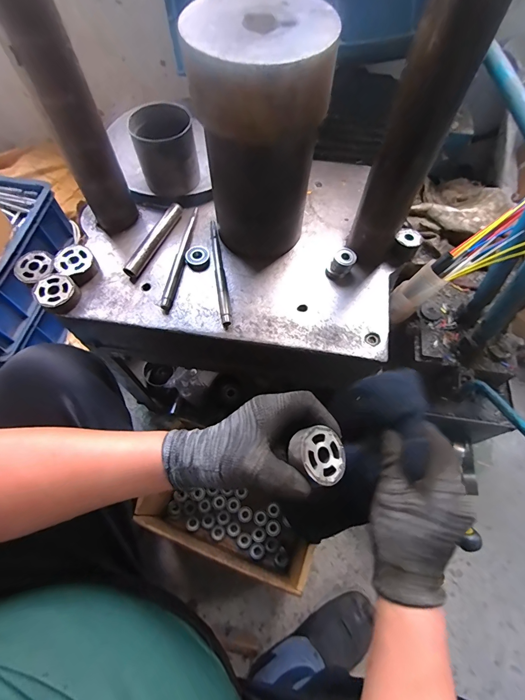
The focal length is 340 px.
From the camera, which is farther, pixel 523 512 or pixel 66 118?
pixel 523 512

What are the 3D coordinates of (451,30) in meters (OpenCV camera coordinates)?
(0.148, -0.251, 0.268)

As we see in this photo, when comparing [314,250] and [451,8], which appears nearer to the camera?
[451,8]

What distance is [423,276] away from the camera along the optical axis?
1.670 ft

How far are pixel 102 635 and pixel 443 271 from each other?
0.574 metres

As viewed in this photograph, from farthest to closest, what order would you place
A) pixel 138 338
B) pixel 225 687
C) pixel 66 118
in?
pixel 138 338, pixel 66 118, pixel 225 687

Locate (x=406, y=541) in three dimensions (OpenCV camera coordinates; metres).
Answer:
(0.124, 0.165, 0.294)

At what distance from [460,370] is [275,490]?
1.314ft

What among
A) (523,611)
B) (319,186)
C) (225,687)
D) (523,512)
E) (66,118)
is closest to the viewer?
(225,687)

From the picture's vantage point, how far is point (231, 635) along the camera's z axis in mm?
640

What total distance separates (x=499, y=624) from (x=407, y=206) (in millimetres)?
792

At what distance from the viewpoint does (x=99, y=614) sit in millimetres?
295

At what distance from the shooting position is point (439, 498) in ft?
0.951

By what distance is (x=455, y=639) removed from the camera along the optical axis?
64.8cm

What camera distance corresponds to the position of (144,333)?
47.8 centimetres

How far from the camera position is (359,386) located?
0.353 meters

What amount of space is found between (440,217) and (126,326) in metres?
0.555

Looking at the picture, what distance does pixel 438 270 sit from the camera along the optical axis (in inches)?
19.86

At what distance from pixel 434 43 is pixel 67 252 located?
0.471m

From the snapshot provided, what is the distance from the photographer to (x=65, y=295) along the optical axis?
454 mm

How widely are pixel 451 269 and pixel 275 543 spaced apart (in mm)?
596

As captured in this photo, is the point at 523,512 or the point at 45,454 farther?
the point at 523,512

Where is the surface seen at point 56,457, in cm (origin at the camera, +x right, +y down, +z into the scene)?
(-18.4, 9.6, 30.4)
